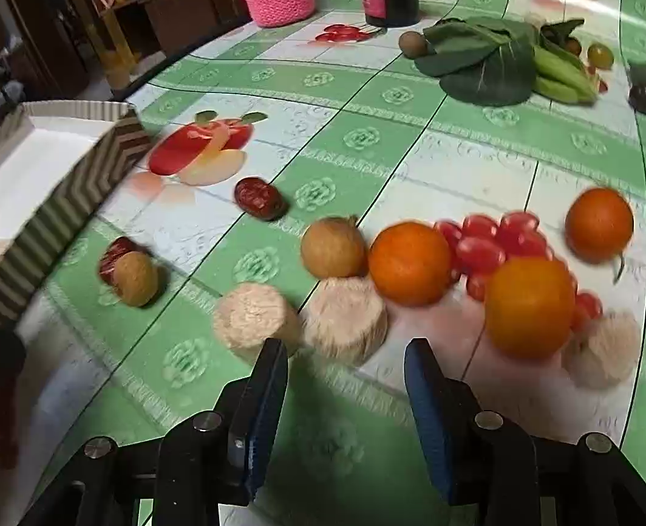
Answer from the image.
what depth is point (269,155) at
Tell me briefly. Estimated at 21.4 centimeters.
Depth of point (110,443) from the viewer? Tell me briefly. About 6.8 centimeters from the camera.
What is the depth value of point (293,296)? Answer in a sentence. It's about 15.4 centimeters away.
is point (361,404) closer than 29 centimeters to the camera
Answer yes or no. Yes
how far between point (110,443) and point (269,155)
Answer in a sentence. The distance is about 18.0 centimeters.
